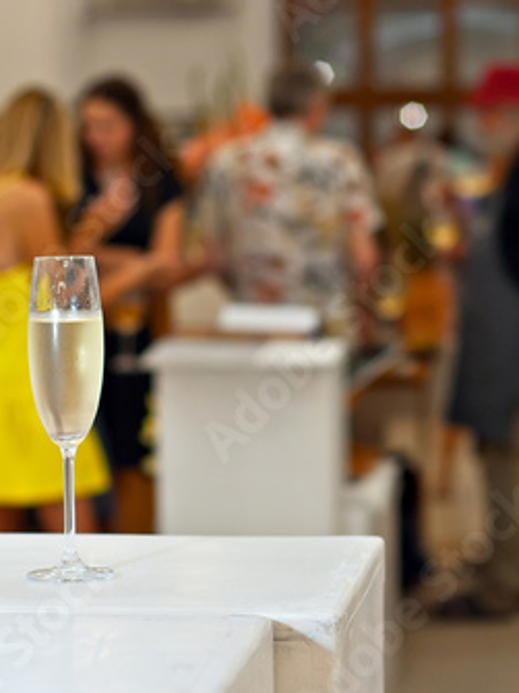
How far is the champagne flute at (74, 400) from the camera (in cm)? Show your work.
Opposite edges: (70, 256), (70, 582)
True size ≈ 28.8 cm
Apparent size = 582 − 256 = 326 px
Focal length ≈ 2700 px
Depth = focal length × true size ÷ apparent size = 2700 × 28.8 ÷ 326 = 238.5 cm
